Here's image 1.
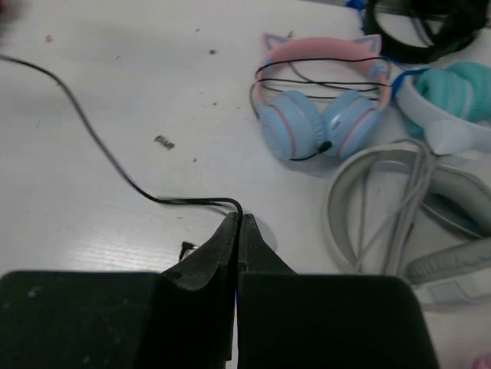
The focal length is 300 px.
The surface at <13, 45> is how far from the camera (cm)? 45.0 centimeters
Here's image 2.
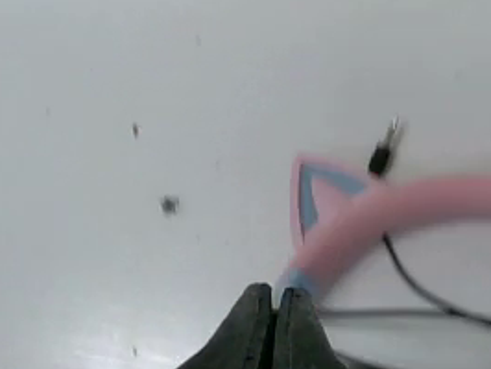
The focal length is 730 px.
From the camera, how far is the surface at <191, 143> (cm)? 40.4 centimeters
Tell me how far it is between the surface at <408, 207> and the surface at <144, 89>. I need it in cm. 17.7 centimeters
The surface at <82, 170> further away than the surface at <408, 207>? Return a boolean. true
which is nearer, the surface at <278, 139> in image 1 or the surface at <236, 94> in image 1 the surface at <278, 139> in image 1
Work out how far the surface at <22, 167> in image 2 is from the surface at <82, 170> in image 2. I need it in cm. 4.0 centimeters
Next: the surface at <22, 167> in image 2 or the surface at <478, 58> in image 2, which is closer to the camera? the surface at <478, 58> in image 2
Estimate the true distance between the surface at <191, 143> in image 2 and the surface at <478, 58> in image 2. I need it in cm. 15.9 centimeters
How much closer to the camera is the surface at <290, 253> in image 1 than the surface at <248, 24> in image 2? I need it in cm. 6.6 centimeters
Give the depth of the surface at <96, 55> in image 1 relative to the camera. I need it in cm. 45.0 centimeters
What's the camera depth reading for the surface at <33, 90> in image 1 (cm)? 42.2 centimeters
